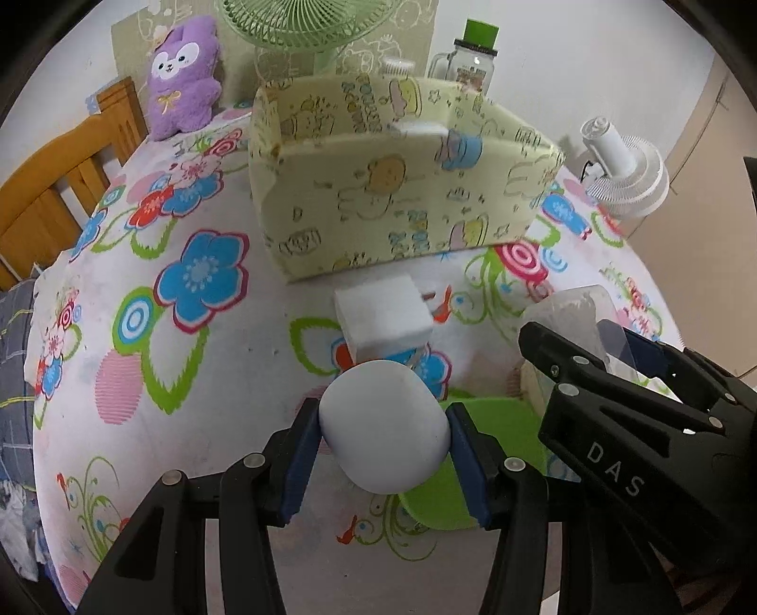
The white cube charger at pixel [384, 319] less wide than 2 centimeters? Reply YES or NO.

NO

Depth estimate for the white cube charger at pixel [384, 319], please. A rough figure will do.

15 centimeters or so.

